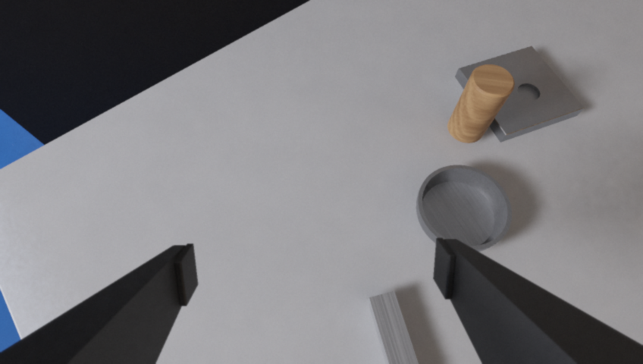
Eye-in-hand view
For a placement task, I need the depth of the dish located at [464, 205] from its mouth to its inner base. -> around 1.7 centimeters
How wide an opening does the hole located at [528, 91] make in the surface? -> around 1.9 centimeters
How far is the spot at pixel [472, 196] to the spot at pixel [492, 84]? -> around 8.4 centimeters
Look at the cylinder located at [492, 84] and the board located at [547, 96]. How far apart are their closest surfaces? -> around 0.5 centimeters
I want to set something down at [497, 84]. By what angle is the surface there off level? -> around 0°
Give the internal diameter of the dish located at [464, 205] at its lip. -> around 6.1 centimeters
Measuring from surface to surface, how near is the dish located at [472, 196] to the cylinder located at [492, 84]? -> around 3.4 centimeters
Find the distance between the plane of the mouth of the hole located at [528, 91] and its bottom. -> around 0.3 centimeters
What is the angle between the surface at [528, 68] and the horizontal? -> around 0°
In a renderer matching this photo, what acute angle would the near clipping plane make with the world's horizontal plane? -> around 27°
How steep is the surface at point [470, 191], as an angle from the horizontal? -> around 1°
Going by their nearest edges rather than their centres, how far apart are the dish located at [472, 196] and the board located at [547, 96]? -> around 4.9 centimeters
